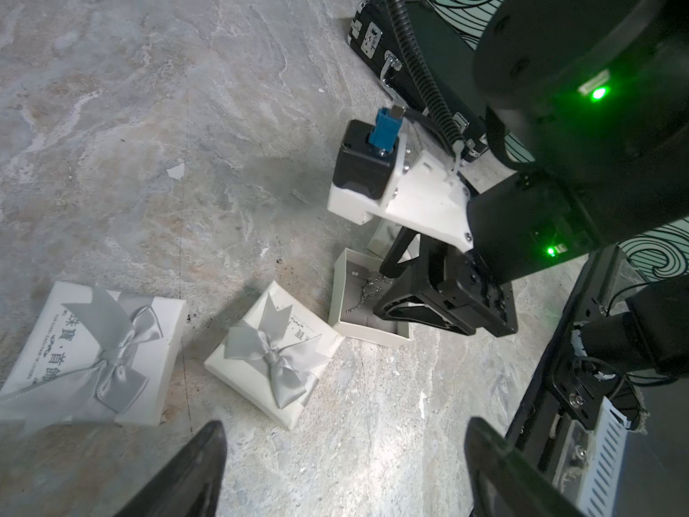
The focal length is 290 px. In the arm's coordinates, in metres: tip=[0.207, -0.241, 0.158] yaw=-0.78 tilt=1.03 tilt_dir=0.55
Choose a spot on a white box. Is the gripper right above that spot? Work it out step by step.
White box: pixel (357, 331)
Going straight down, the gripper lands at: (272, 436)
Error right in the image ≈ 0.065 m
Error up in the image ≈ 0.079 m
Image right, in the arm's axes = (cos(yaw), sin(yaw)) = (cos(-0.78), sin(-0.78)) = (0.711, -0.703)
Image up, in the arm's axes = (-sin(yaw), cos(yaw)) = (0.703, 0.711)
Move = error right × image right + error up × image up = 0.065 × (0.711, -0.703) + 0.079 × (0.703, 0.711) = (0.102, 0.010) m
Goal = tip + move = (0.207, -0.241) + (0.102, 0.010) = (0.309, -0.231) m
Length of the move = √(0.102² + 0.010²) = 0.102 m
Lined up (within 0.02 m)? 0.102 ≥ 0.02, so no
